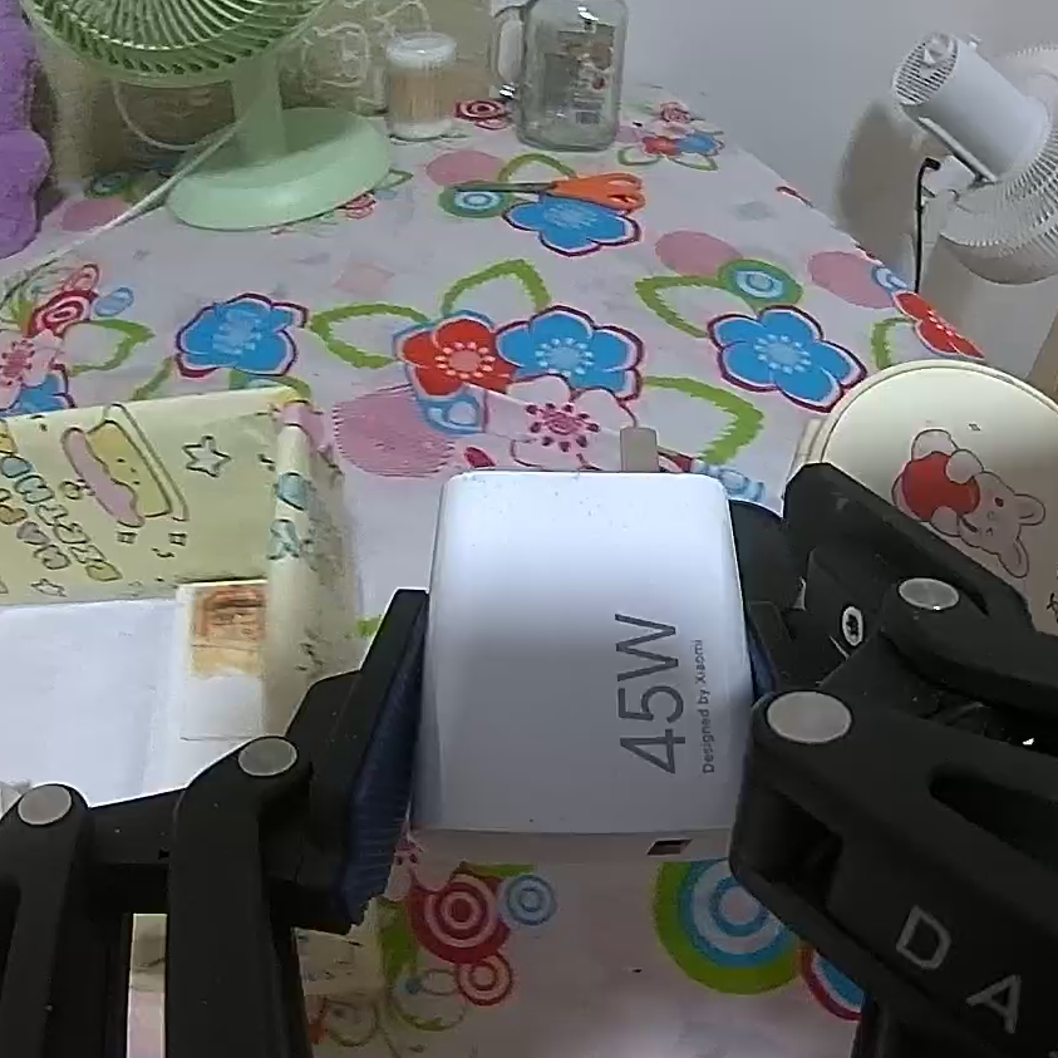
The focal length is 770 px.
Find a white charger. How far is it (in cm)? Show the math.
Pixel: (586, 662)
Endpoints: (424, 665), (749, 670)
Span in the image = sqrt((749 - 424)^2 + (670 - 665)^2) = 325 px
Actual span: about 4.3 cm
Distance from the camera = focal length * actual span / span in the image = 770 * 4.3 / 325 = 10.2 cm
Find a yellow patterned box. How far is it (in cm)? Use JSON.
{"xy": [154, 497], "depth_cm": 21.8}
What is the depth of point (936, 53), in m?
0.648
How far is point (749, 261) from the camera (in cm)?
45.7
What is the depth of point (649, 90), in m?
0.677
